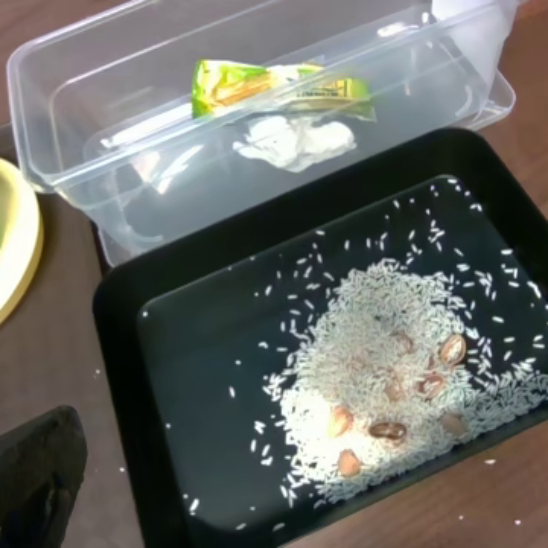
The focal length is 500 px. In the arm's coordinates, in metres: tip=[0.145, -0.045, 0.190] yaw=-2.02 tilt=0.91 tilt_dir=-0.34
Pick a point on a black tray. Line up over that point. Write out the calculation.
Black tray: at (175, 347)
Where the gripper would land: (370, 498)
Gap right in the image ≈ -0.123 m
Gap up in the image ≈ 0.089 m
Image right, in the arm's axes = (cos(yaw), sin(yaw)) = (cos(-2.02), sin(-2.02)) = (-0.434, -0.901)
Image up, in the arm's axes = (-sin(yaw), cos(yaw)) = (0.901, -0.434)
Move = gap right × image right + gap up × image up = -0.123 × (-0.434, -0.901) + 0.089 × (0.901, -0.434) = (0.134, 0.072) m
Goal = tip + move = (0.145, -0.045) + (0.134, 0.072) = (0.279, 0.027) m
Length of the move = √(0.134² + 0.072²) = 0.152 m
Lined up already (within 0.02 m)? 0.152 ≥ 0.02, so no
